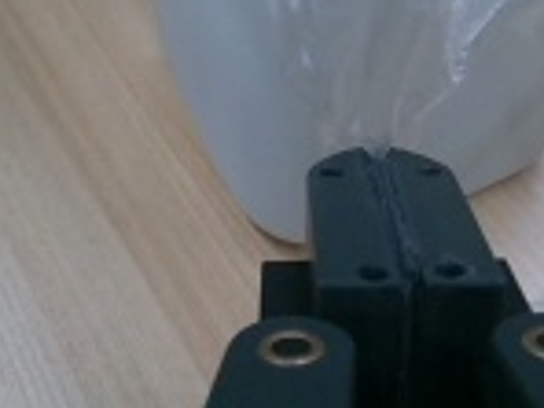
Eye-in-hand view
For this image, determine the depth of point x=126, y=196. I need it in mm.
232 millimeters
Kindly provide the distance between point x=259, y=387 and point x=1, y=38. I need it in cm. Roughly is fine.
23 centimeters
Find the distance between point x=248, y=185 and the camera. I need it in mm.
207 millimeters
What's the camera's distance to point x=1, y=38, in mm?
265 millimeters
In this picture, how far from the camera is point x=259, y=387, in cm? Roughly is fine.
7 centimeters
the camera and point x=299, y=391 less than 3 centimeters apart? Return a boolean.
False
